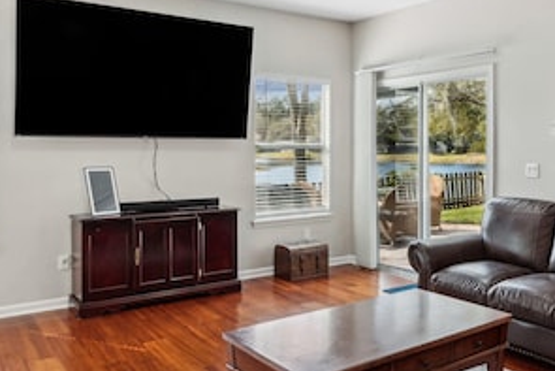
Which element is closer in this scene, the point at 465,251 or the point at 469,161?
the point at 465,251

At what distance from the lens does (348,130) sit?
21.4 feet

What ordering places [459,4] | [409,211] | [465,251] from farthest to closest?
[409,211]
[459,4]
[465,251]

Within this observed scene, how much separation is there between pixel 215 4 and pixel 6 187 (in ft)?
7.72

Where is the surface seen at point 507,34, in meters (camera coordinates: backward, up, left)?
(-4.46, 1.28, -1.94)

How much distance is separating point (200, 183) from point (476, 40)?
9.63ft

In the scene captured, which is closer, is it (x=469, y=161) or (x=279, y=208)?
(x=469, y=161)

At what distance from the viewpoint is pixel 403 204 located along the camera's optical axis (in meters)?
5.93

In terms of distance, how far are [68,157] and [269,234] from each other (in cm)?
200

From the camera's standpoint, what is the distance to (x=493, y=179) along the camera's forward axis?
15.4 ft

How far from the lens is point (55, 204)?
5.23 m

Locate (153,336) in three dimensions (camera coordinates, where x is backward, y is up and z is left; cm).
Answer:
(-438, -104, 81)

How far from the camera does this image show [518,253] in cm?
386

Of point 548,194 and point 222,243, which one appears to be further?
point 222,243

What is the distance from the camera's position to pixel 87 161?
531 cm

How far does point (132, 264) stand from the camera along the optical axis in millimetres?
5074

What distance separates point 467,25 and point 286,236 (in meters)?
2.87

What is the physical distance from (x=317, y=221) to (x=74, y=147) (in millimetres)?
2480

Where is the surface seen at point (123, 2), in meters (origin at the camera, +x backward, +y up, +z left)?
(-5.27, 1.61, 1.29)

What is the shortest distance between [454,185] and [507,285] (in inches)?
82.4

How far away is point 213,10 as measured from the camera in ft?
18.5

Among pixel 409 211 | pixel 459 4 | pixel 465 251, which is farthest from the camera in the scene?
pixel 409 211

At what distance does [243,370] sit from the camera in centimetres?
262
